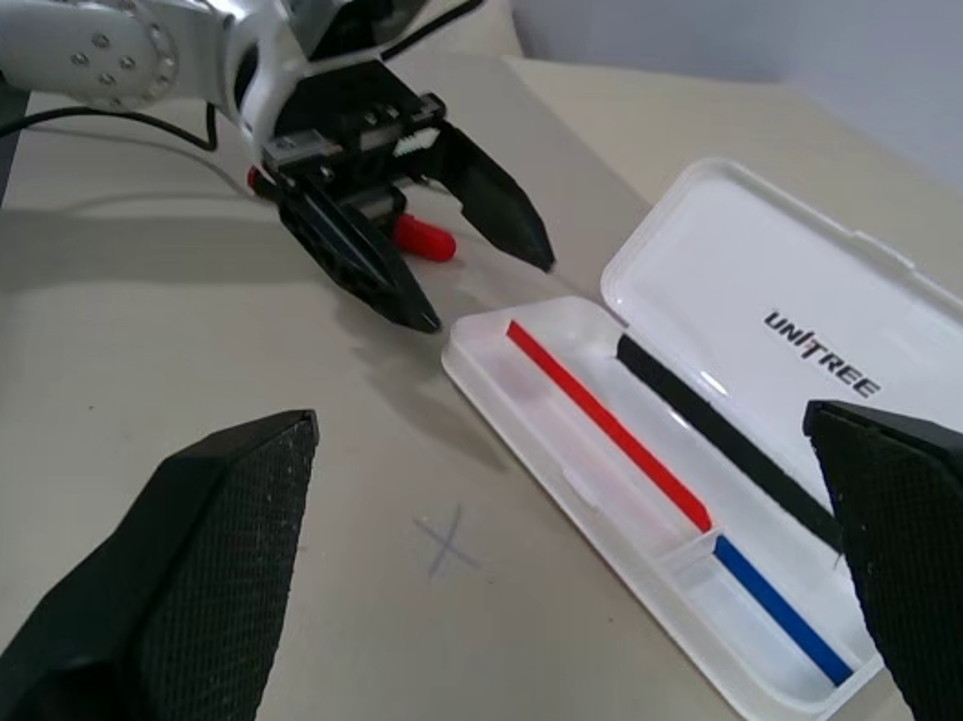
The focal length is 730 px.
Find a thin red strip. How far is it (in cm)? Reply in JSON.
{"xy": [605, 427], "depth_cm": 31.1}
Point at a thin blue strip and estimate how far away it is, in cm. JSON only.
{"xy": [782, 619], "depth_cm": 25.3}
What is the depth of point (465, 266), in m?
0.40
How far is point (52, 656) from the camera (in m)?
0.06
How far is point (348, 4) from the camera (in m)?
0.22
